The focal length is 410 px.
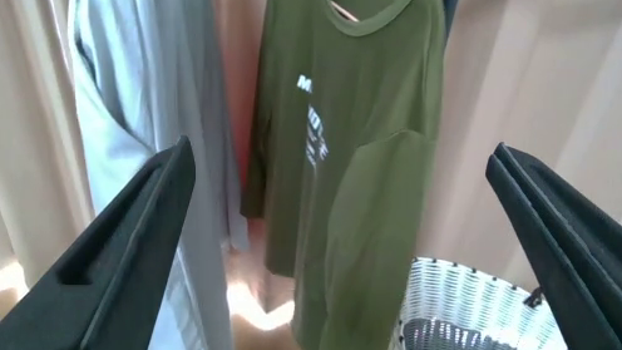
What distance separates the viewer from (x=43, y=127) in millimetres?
794

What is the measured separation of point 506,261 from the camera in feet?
2.900

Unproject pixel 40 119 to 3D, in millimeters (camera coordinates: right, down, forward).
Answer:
(-520, -106, 783)

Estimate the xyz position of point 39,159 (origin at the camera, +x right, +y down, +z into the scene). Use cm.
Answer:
(-56.5, -3.1, 84.6)

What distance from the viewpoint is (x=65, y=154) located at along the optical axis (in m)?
0.845

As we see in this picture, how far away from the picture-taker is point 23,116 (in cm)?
77.4

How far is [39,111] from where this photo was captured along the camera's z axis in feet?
2.529

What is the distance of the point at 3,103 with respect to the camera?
0.754 metres

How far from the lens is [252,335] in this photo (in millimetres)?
1059

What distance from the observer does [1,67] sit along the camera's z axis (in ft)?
2.307

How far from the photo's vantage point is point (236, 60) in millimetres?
757
